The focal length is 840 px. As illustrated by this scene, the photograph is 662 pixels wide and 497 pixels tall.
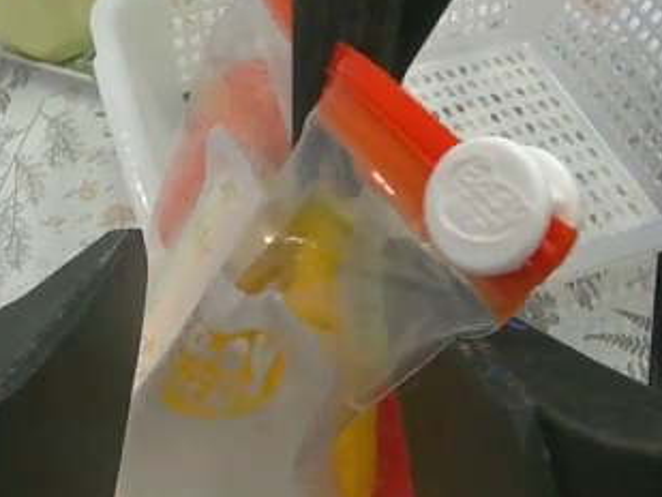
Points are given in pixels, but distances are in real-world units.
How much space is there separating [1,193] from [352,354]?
1.501 ft

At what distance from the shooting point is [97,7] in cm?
46.6

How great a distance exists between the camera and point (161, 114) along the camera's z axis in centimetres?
54.1

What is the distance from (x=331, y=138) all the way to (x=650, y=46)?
47.3cm

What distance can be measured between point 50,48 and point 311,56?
0.47m

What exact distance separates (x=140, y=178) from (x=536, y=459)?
0.35 metres

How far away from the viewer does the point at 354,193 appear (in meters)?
0.11

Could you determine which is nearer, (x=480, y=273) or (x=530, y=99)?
(x=480, y=273)

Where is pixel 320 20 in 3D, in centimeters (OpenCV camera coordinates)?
(-0.2, -3.8, 13.6)

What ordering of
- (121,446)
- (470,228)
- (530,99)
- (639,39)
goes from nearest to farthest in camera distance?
(470,228) → (121,446) → (639,39) → (530,99)

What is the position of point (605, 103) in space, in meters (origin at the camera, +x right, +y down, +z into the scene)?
(0.183, -0.097, 0.567)

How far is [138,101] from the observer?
441 millimetres

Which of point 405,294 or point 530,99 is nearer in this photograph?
point 405,294

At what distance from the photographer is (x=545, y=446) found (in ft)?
0.23

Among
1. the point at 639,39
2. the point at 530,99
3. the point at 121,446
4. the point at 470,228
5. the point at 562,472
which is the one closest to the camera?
the point at 562,472

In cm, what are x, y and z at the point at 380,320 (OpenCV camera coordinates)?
(0.6, 0.9, 11.1)

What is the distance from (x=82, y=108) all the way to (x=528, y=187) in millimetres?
515

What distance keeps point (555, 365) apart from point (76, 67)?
0.54 metres

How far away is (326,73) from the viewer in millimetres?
139

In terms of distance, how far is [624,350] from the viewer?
0.50 m

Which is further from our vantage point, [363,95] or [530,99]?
[530,99]

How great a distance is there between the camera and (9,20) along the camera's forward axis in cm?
52.4

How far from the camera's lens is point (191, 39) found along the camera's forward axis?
0.52m
